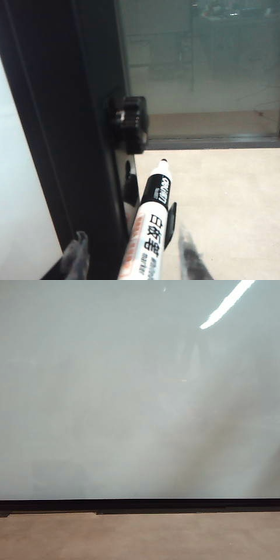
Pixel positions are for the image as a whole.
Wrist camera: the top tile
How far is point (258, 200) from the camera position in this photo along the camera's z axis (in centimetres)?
133.2

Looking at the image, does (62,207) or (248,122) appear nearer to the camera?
(62,207)

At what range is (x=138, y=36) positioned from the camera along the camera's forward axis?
1600 mm

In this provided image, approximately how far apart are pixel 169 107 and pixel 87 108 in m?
1.72

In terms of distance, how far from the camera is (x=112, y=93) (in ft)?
0.31

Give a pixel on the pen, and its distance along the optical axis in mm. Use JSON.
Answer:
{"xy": [149, 234], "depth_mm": 109}

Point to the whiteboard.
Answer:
(2, 175)

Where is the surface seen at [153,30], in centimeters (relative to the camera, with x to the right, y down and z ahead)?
(8.2, -64.6, 156.9)

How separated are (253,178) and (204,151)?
1.344ft

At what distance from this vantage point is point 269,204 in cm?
130.1

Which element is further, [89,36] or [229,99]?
[229,99]

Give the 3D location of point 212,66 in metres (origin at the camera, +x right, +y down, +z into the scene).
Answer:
(0.443, -0.455, 1.610)

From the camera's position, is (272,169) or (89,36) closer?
(89,36)

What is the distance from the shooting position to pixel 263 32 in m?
1.48

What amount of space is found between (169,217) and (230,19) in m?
1.61

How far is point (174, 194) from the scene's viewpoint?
143.8 centimetres

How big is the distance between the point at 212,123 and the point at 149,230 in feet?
5.74

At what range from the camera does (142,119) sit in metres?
0.10

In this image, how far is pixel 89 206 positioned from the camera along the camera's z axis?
4.00 inches
